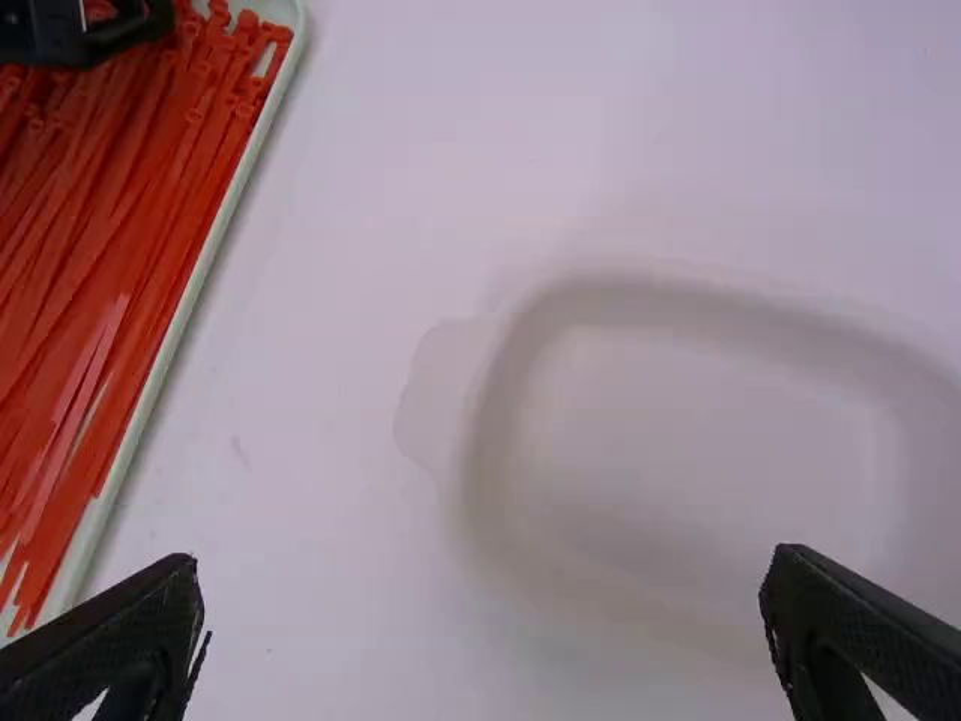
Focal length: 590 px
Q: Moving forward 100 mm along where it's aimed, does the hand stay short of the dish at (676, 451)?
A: yes
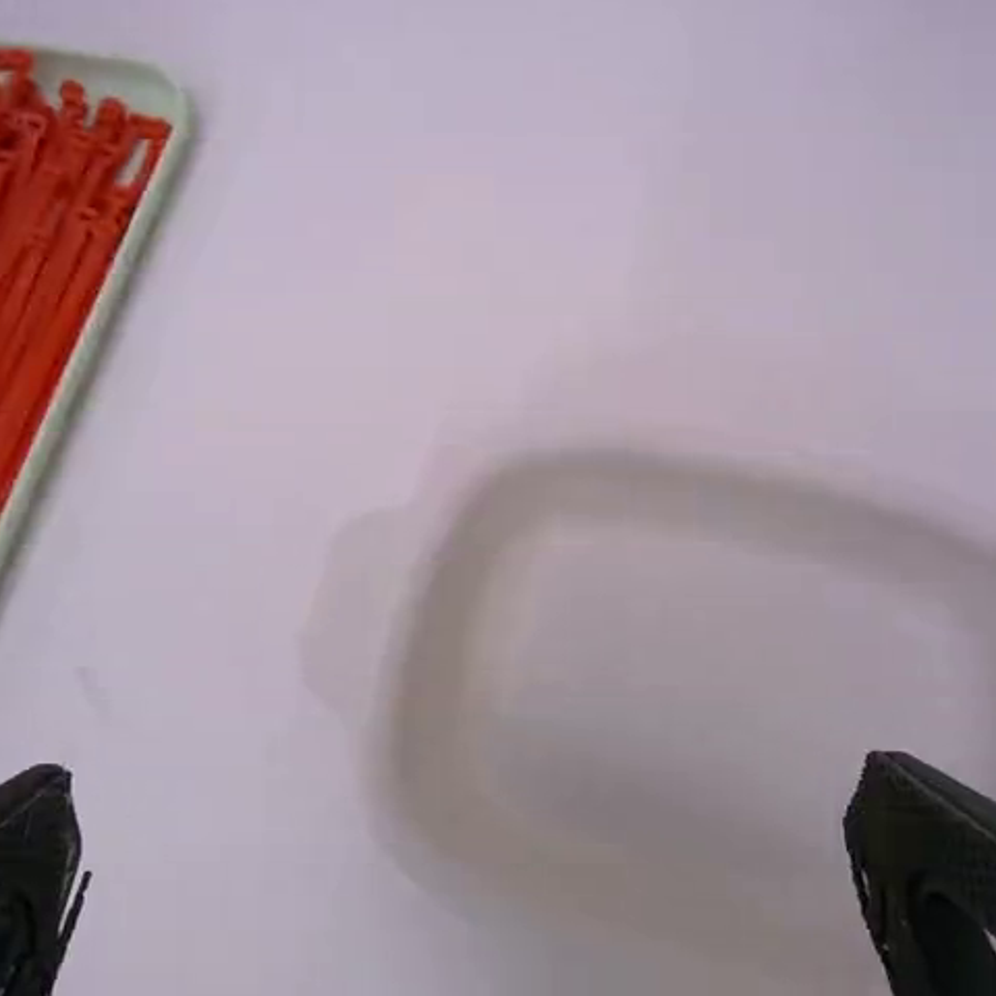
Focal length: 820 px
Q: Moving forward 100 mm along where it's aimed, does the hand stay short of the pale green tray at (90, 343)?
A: yes
